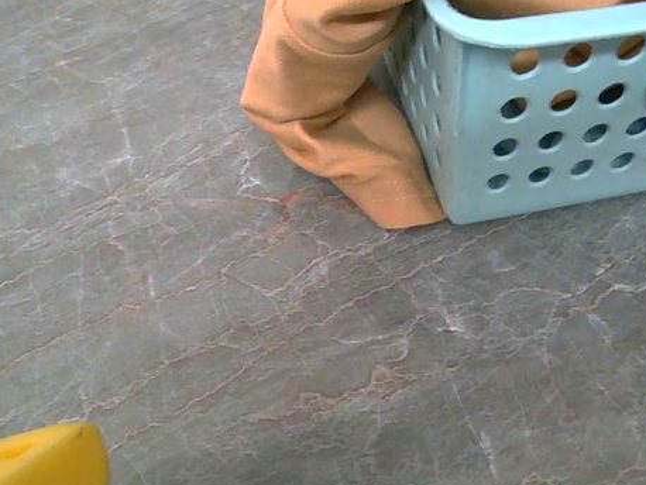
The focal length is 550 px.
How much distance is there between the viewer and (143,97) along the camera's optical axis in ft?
0.905

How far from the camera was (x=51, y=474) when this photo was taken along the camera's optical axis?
0.084m

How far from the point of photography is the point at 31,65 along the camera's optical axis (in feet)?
1.008

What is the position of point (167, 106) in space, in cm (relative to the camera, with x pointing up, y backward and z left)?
(6.4, -26.8, 7.3)

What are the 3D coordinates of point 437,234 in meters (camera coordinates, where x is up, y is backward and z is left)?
(0.003, -0.198, -0.042)

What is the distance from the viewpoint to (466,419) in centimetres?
15.5

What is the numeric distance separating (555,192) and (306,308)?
0.310ft

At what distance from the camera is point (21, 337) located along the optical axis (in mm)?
196

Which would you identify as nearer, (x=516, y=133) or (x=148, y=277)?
(x=516, y=133)

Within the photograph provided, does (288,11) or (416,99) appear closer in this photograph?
(288,11)

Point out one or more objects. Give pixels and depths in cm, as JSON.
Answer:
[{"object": "light blue basket", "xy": [584, 147], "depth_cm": 16.7}, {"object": "orange-tan shirt", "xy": [346, 64], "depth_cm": 16.8}]

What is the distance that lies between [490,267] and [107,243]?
14.3cm

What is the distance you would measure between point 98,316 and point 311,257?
0.247 feet

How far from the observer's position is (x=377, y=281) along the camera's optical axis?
189mm

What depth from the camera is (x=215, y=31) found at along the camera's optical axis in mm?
307

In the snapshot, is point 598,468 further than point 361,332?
No

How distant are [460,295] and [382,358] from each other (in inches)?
1.35

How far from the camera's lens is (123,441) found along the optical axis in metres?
0.167
